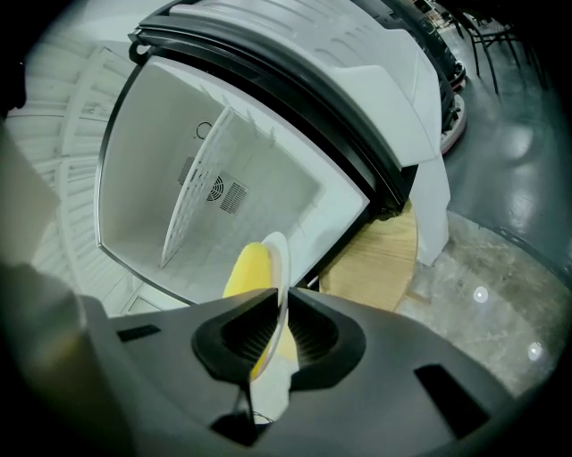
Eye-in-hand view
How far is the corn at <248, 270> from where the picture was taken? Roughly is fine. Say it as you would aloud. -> Fourteen centimetres
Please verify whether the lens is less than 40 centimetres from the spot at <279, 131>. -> Yes
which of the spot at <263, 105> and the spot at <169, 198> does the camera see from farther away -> The spot at <169, 198>
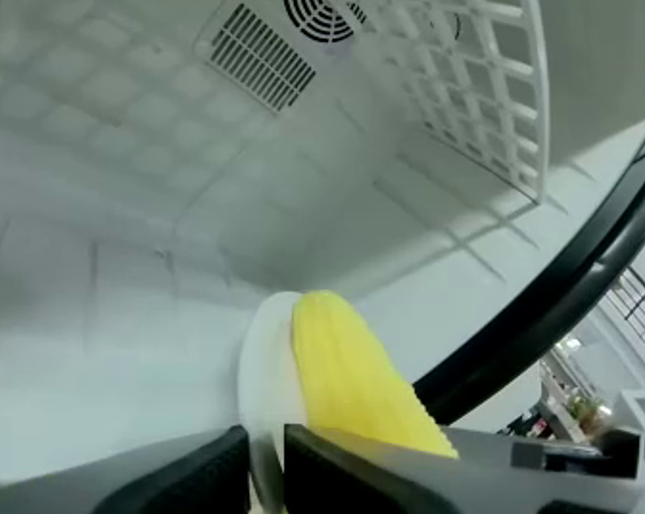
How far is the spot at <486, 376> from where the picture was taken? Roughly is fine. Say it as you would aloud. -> Twenty-four centimetres
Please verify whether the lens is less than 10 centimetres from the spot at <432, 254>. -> No
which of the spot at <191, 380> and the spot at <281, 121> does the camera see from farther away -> The spot at <281, 121>
